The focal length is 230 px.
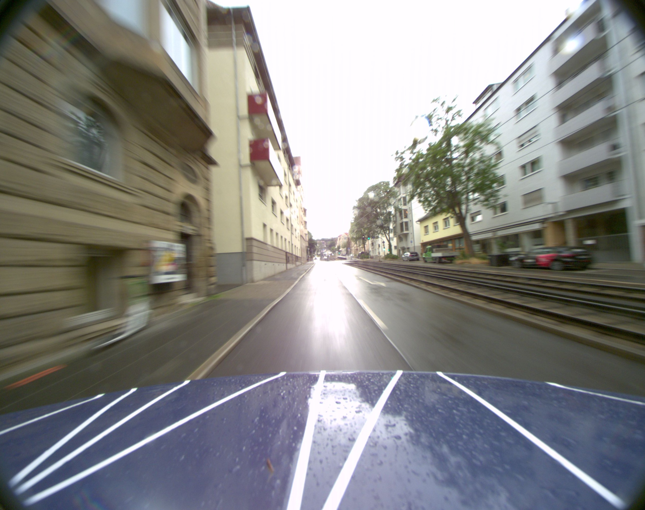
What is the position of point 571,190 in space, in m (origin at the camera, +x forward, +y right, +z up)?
(17.14, 18.74, 5.06)

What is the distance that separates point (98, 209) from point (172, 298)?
2.79 meters

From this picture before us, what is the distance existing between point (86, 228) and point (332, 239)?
7010 centimetres

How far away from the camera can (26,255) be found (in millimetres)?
3275

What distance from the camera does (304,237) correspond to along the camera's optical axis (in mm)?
50810

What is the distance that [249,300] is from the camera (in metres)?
8.67

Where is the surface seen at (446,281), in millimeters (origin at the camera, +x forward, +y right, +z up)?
(11804, 6395, -1252)

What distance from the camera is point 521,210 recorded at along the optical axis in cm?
2074

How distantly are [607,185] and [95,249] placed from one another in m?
29.2

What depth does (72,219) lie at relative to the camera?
13.0 ft

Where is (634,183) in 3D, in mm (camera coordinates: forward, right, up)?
(13433, 18411, 4390)

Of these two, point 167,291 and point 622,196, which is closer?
point 167,291

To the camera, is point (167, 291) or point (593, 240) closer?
point (167, 291)

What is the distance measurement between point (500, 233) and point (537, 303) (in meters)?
21.0

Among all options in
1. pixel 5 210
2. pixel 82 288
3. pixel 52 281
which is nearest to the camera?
pixel 5 210

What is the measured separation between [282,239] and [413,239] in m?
32.7

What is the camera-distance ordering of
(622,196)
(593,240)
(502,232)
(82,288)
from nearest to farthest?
1. (82,288)
2. (622,196)
3. (593,240)
4. (502,232)

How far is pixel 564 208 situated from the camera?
16952mm

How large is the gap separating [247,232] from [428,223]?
35523 millimetres

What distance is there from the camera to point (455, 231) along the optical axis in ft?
105

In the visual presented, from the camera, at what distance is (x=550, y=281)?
10098mm

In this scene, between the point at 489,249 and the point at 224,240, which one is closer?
the point at 224,240

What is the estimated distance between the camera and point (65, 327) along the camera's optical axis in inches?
145
